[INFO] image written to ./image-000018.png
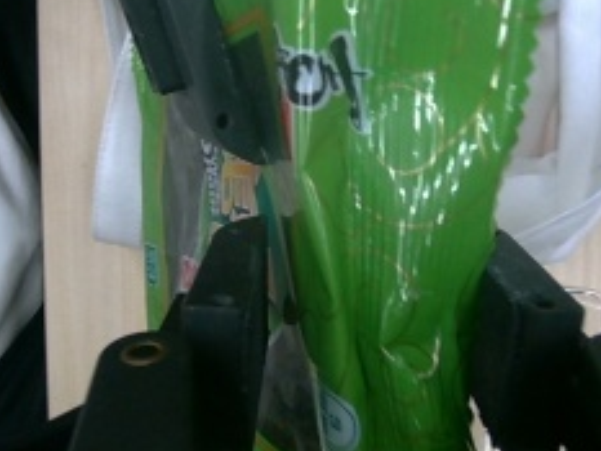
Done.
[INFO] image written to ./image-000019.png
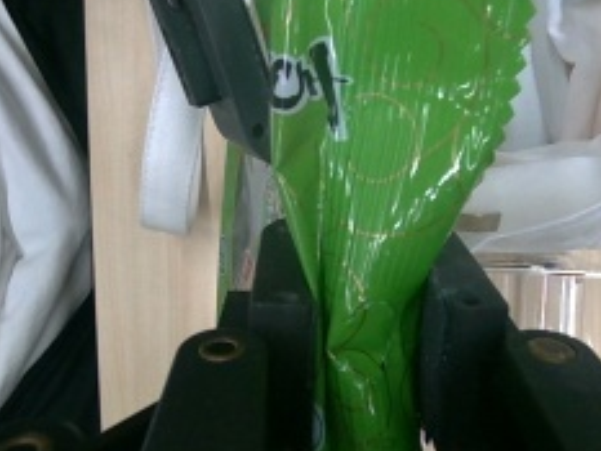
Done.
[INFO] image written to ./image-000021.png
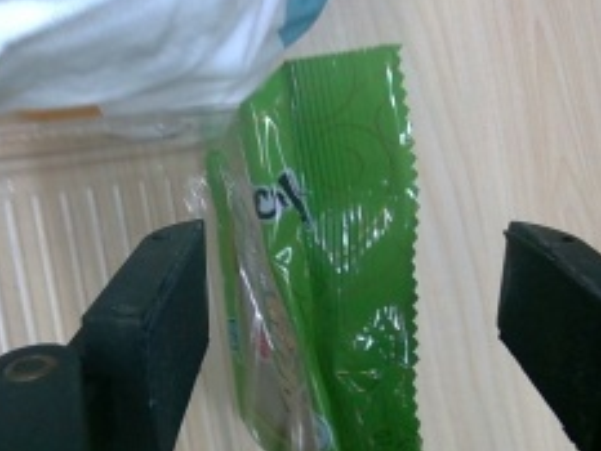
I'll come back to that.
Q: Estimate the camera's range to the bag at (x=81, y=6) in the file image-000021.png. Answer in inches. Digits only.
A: 5.1
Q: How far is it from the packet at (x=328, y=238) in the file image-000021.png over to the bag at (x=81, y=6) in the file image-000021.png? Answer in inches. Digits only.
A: 3.1
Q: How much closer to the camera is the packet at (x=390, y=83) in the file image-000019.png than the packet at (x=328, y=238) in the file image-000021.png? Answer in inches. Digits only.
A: 1.3
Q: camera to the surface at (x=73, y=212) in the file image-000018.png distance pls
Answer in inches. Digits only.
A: 12.2
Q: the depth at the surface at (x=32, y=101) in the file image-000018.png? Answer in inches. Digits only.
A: 14.3
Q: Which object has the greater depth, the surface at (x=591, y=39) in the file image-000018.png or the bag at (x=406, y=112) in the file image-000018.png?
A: surface at (x=591, y=39) in the file image-000018.png
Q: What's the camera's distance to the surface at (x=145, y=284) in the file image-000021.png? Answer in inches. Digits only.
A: 3.1
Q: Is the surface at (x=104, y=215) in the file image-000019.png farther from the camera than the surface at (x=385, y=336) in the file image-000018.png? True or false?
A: True
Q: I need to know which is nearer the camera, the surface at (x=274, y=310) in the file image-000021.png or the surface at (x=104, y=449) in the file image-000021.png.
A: surface at (x=104, y=449) in the file image-000021.png
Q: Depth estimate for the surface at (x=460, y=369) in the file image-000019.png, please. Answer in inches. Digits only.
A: 3.1
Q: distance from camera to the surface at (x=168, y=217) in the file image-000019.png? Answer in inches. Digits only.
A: 10.4
